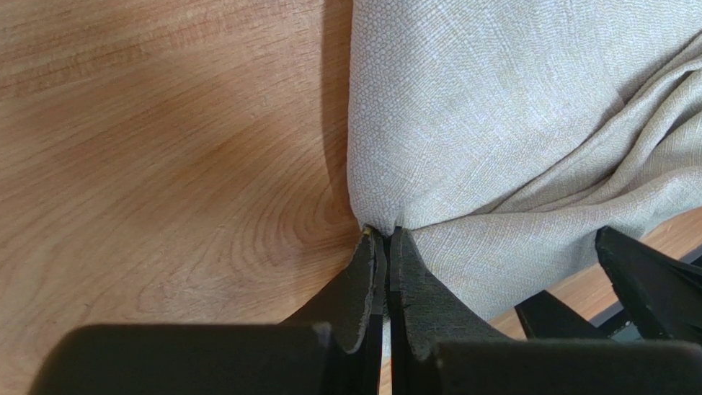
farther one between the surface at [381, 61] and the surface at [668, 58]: the surface at [668, 58]
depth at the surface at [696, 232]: 12 in
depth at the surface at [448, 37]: 5 in
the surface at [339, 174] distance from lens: 5 in
